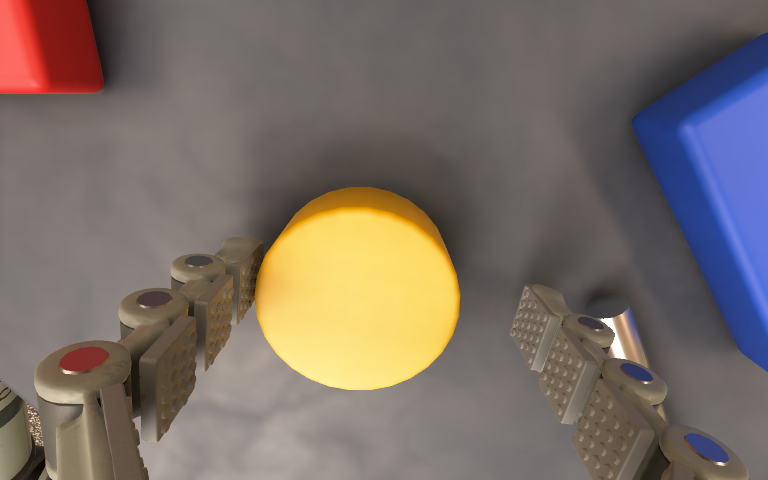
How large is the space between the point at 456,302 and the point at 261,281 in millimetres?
65

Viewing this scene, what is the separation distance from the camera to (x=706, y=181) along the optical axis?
0.409 feet

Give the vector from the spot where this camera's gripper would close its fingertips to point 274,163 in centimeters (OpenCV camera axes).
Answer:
(-4.3, -5.0, 0.3)

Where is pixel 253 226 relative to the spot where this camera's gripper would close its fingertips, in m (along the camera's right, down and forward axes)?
(-0.054, -0.027, 0.012)

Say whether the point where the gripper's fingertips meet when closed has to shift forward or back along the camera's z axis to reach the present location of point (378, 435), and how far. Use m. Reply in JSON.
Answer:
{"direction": "forward", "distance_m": 0.047}

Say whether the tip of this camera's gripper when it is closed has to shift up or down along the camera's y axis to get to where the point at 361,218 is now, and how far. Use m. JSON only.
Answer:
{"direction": "up", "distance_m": 0.028}

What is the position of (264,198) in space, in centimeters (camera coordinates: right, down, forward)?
(-4.5, -1.6, 15.6)

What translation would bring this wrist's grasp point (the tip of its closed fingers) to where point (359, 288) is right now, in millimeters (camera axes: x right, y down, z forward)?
(-11, -5, -13)

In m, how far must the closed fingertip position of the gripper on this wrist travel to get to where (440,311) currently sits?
0.019

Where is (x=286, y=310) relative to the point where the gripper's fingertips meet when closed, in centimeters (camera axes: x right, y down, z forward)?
(-3.6, 0.2, -1.0)

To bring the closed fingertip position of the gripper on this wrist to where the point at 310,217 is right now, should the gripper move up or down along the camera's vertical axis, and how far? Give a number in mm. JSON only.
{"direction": "up", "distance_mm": 28}

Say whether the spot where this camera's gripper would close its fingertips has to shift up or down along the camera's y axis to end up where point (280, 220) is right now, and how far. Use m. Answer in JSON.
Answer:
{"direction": "up", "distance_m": 0.029}

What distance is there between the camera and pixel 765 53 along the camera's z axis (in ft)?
0.398

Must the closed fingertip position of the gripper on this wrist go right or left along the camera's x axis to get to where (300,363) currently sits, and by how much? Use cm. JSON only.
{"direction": "left", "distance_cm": 3.3}

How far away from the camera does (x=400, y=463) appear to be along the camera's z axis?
0.659 feet

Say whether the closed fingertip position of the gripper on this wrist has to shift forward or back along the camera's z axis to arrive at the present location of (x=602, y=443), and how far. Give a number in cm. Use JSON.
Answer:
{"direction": "back", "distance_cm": 4.9}

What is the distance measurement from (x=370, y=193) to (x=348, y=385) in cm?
7.0

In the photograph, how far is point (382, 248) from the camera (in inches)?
5.14

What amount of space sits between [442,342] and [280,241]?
0.065 m

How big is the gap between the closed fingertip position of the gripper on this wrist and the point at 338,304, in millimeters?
21
